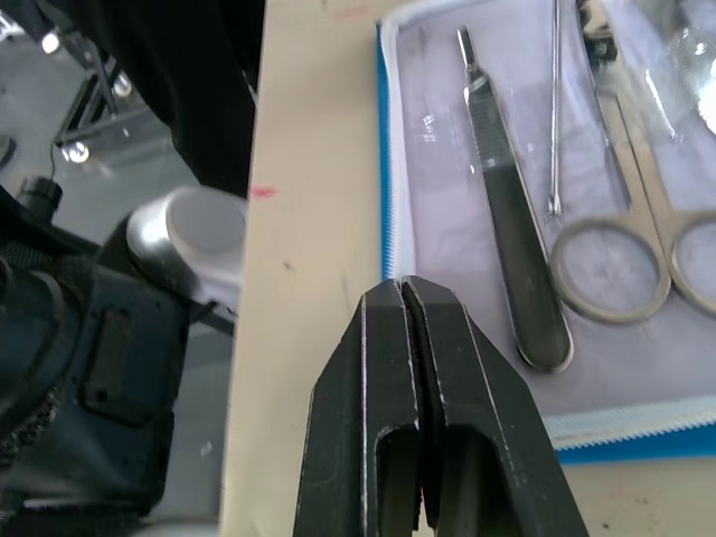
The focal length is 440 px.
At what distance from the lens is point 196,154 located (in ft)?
2.588

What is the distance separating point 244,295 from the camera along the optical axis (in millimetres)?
132

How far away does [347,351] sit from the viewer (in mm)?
69

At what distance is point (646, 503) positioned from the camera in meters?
0.081

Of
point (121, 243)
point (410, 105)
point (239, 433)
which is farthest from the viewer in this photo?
point (121, 243)

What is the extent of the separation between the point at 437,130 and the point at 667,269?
3.00 inches

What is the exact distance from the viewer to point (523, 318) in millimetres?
102

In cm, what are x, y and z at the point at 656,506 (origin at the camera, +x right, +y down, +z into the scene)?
(5.5, 4.4, 8.1)

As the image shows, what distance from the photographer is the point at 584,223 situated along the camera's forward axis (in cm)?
11.2

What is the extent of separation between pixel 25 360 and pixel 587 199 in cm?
23.4

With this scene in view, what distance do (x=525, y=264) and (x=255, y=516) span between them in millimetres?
86

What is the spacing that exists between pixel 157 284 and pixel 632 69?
0.989ft

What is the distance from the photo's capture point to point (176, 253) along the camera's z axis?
0.304 metres

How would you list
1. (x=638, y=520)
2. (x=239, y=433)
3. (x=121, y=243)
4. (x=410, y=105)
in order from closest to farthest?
(x=638, y=520)
(x=239, y=433)
(x=410, y=105)
(x=121, y=243)

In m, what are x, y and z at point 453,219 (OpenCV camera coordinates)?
(0.027, -0.013, 0.123)

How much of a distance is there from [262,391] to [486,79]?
121 millimetres

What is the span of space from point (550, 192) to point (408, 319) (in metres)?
0.069

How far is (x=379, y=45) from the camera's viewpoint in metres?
0.175

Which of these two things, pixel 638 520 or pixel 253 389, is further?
pixel 253 389

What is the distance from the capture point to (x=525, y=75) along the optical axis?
5.75 inches

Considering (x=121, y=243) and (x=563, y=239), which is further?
(x=121, y=243)

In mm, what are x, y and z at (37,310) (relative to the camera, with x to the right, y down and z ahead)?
(-151, 20, 206)
